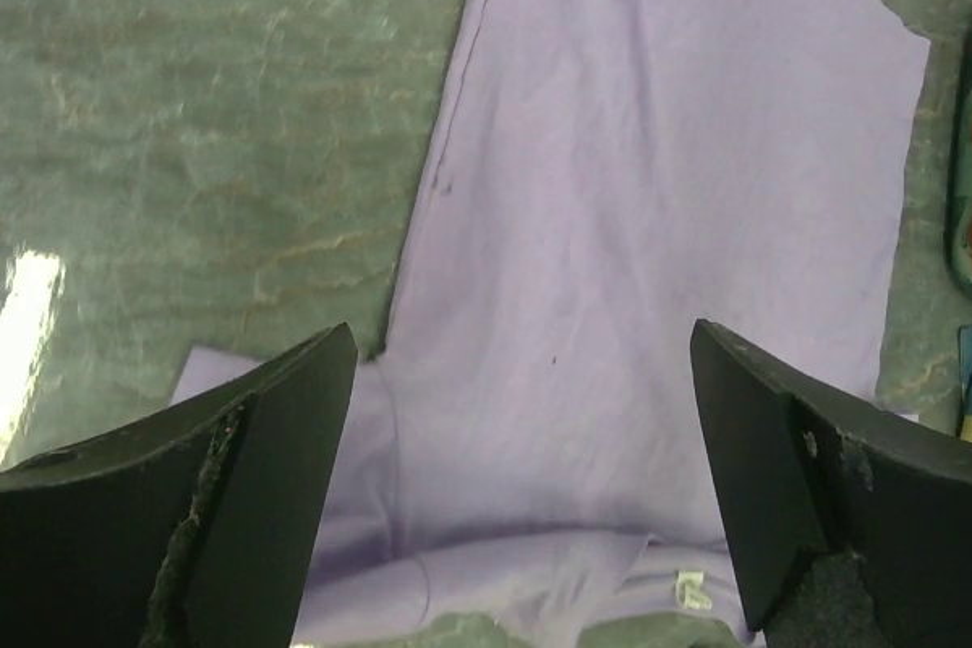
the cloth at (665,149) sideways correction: right 10.0 centimeters
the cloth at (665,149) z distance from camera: 45.0 centimeters
